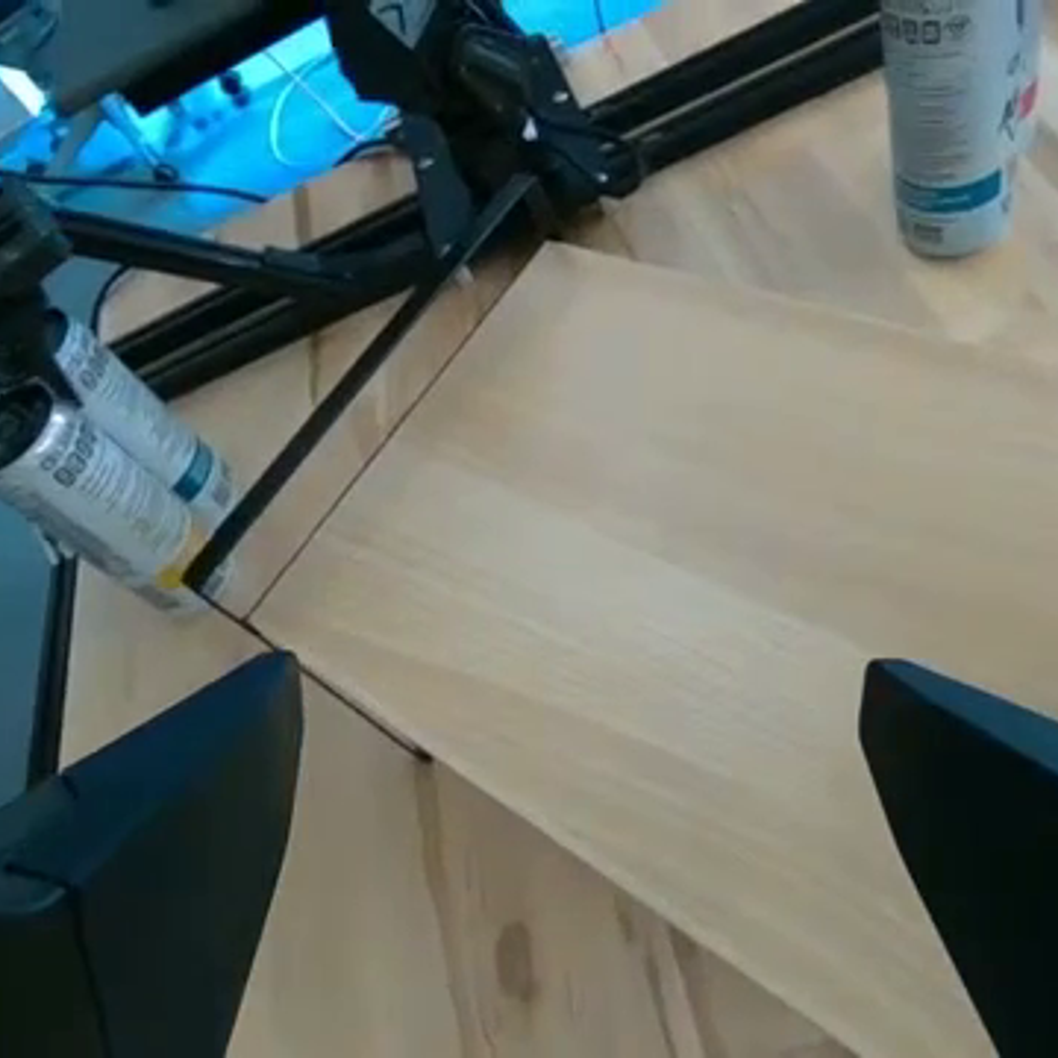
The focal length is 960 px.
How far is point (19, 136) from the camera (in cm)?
285.6
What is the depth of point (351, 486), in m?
0.367
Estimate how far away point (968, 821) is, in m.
0.085
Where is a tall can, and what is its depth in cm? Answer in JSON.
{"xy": [956, 218], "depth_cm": 47.5}
